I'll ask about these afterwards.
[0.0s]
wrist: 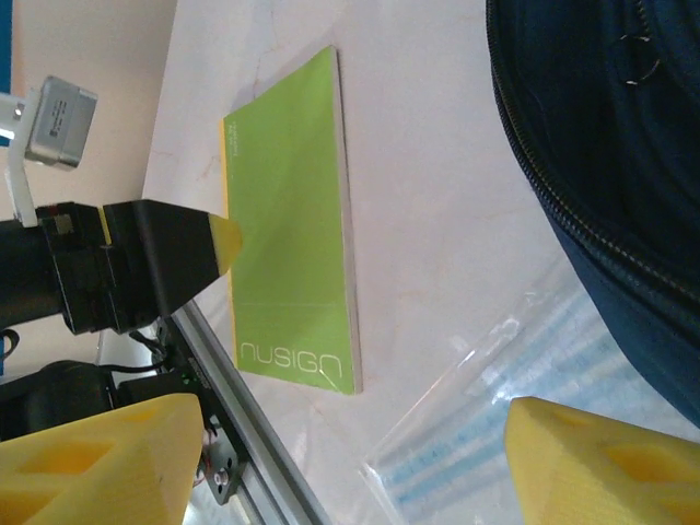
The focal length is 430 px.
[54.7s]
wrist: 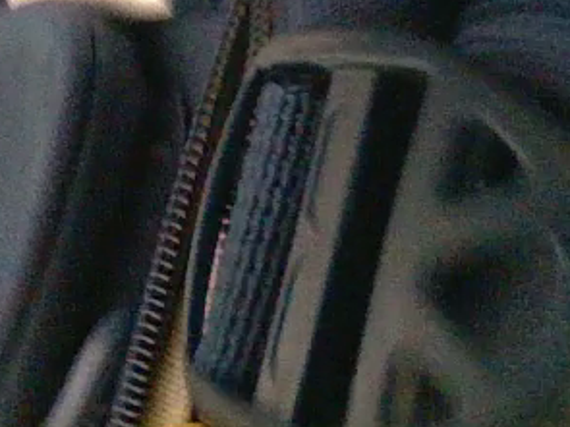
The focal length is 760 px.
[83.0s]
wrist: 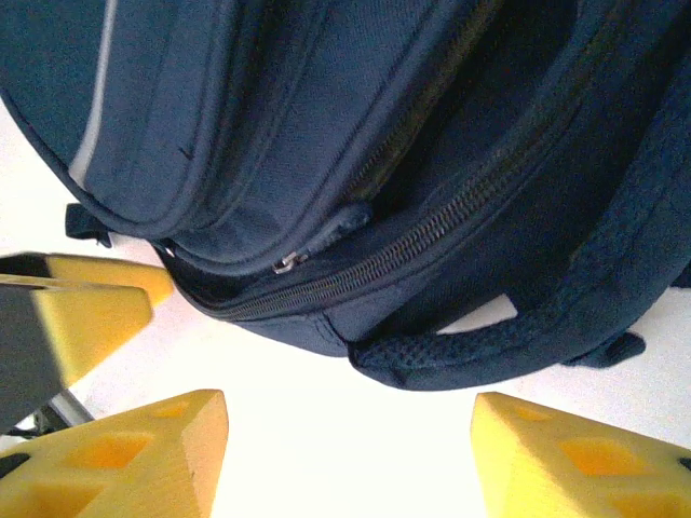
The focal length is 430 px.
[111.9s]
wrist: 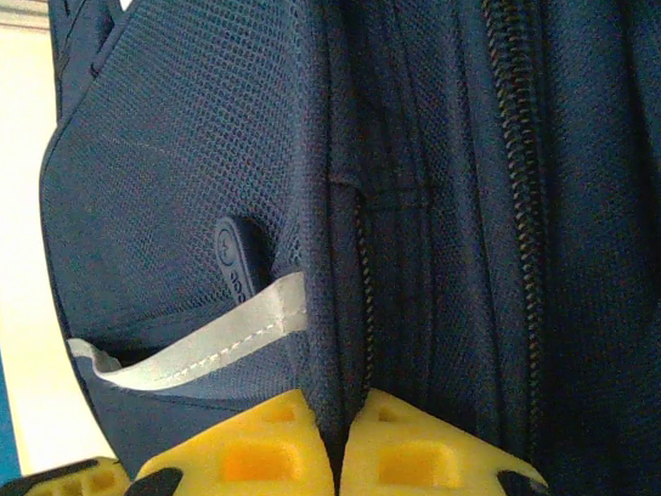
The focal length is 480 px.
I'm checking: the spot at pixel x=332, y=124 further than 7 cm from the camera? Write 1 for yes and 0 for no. 1
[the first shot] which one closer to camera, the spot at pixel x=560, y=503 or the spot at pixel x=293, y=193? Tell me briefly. Should be the spot at pixel x=560, y=503.
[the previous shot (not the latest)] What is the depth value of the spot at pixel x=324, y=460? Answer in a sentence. It's roughly 23 cm from the lens.
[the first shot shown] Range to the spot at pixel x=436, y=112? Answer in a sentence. It's roughly 21 cm from the lens.
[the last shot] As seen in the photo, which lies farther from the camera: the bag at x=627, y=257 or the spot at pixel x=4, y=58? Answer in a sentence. The spot at pixel x=4, y=58 is more distant.
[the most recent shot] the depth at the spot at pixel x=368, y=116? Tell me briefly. Roughly 9 cm from the viewpoint.
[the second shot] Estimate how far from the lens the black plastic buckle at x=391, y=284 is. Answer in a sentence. I'd estimate 8 cm.
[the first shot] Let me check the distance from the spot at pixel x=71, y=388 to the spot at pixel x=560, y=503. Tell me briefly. Roughly 37 cm.
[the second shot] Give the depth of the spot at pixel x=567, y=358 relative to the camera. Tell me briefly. 6 cm or so.
